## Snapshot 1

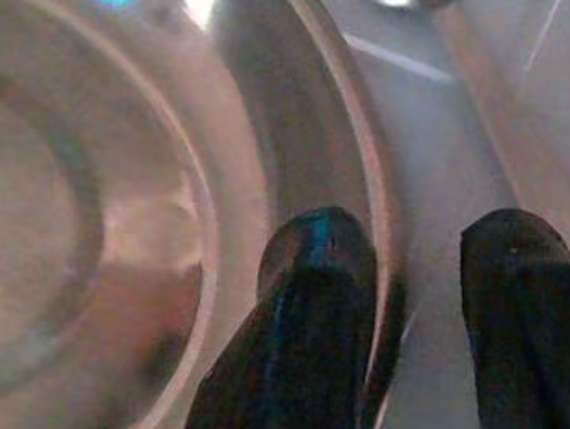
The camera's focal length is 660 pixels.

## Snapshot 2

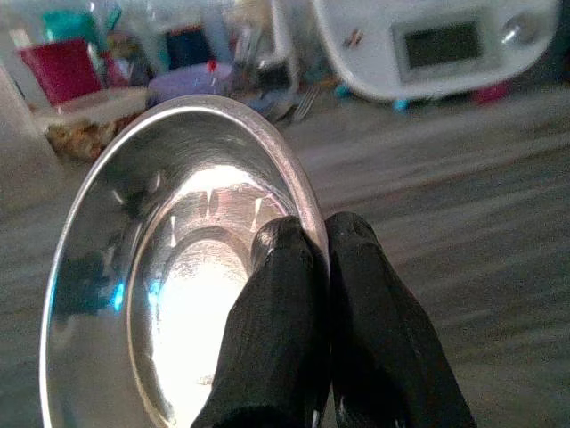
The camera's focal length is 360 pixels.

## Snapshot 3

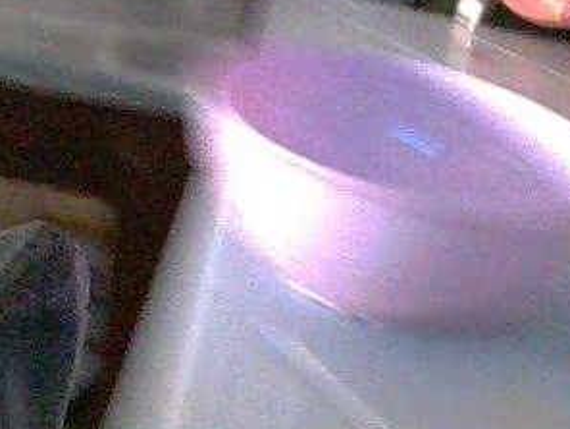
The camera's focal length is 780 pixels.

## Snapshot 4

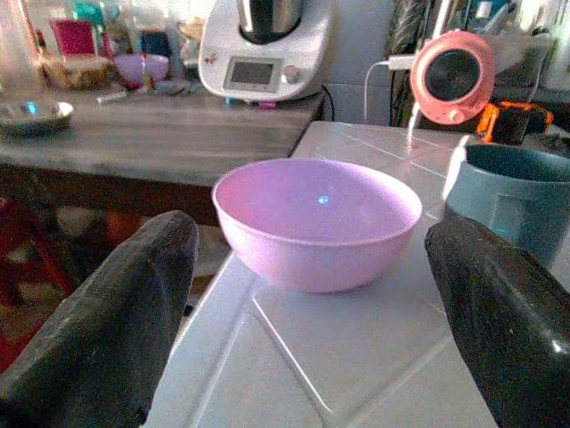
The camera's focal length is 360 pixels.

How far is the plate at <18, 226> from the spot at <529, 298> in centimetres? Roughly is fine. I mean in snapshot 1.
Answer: My estimate is 10 cm.
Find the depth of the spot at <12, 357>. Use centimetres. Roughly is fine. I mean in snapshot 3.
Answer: The spot at <12, 357> sits about 8 cm away.
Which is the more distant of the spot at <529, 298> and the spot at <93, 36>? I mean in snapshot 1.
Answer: The spot at <93, 36> is the farther one.
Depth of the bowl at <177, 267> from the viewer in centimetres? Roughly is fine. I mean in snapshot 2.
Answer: Roughly 16 cm.
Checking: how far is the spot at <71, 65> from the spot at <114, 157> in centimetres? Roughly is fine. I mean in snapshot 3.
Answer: Roughly 6 cm in a straight line.
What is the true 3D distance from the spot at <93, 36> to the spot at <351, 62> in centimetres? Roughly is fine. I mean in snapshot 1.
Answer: It's about 5 cm.
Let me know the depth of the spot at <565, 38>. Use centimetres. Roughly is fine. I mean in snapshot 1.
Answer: Roughly 12 cm.
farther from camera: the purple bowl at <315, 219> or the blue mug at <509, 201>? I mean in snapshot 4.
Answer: It's the purple bowl.
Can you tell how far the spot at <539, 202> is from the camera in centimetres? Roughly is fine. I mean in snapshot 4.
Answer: It's roughly 20 cm from the lens.
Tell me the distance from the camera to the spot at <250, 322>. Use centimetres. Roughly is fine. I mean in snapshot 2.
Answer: Maybe 6 cm.
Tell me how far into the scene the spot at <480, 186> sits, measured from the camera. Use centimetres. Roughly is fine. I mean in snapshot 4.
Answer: It's about 21 cm away.
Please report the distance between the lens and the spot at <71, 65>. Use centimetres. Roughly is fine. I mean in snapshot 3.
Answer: 43 cm from the camera.
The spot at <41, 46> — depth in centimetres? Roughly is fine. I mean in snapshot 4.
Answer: 88 cm.
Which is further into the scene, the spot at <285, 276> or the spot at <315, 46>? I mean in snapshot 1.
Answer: The spot at <315, 46>, it's more distant.
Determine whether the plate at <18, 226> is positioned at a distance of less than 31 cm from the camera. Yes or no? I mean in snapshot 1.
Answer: Yes.
